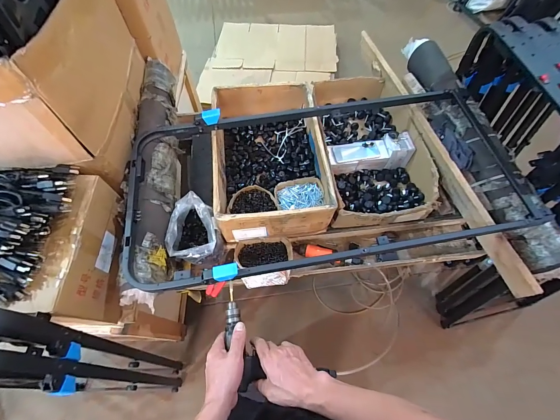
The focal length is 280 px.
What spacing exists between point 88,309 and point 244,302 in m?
0.859

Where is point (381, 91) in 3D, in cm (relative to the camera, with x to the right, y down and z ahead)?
(41.0, -47.9, 111.8)

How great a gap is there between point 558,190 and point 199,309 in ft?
4.937

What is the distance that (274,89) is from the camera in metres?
1.022

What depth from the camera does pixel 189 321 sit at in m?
1.380

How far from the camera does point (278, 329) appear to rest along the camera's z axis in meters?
1.460

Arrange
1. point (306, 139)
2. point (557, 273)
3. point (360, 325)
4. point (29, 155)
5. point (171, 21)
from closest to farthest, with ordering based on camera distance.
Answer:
point (29, 155)
point (557, 273)
point (306, 139)
point (171, 21)
point (360, 325)

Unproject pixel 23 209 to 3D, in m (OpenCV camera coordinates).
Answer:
(-0.539, 0.000, 0.582)

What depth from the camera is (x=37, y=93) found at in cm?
54.9

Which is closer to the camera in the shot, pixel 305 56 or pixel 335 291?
pixel 335 291

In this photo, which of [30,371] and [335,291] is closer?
[30,371]

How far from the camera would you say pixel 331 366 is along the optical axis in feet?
4.553

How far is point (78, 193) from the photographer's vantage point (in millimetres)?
699

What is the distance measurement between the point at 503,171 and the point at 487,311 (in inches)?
39.40

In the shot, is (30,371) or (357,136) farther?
(357,136)

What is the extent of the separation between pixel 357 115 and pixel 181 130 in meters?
0.713

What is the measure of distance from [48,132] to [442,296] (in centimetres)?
176.5

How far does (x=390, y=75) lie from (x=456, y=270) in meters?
1.202

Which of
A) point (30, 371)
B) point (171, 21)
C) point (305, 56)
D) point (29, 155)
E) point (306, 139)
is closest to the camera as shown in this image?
point (30, 371)

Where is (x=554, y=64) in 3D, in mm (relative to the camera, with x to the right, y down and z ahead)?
(763, -406, 769)

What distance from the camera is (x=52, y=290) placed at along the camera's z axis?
1.936 feet

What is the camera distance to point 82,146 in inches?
26.66

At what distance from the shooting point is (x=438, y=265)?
158.8cm
